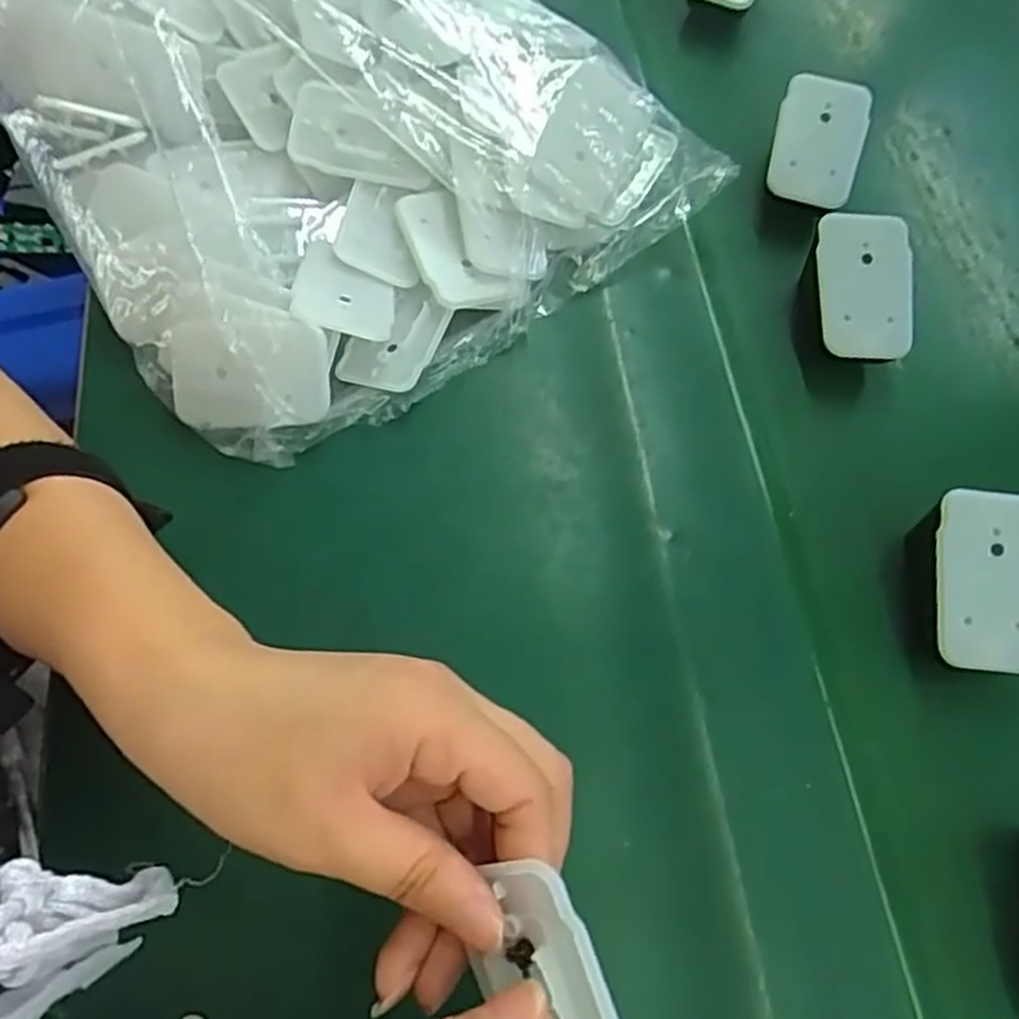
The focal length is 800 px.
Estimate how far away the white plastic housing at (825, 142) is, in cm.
40.1
